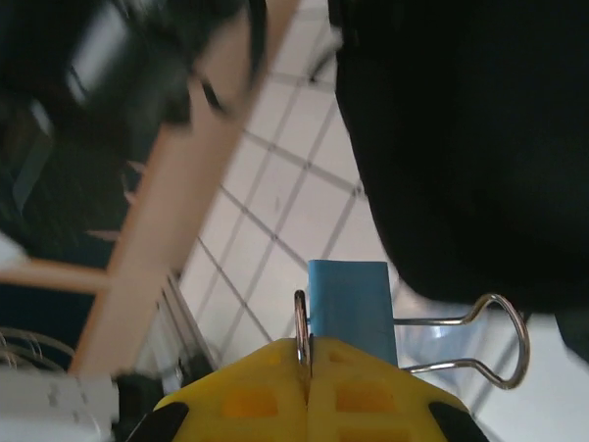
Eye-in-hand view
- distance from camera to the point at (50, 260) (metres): 0.621
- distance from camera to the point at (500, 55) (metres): 0.300
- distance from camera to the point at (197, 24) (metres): 0.149
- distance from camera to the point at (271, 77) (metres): 0.612
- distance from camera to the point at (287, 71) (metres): 0.577
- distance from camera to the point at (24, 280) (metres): 0.614
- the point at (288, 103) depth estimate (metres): 0.551
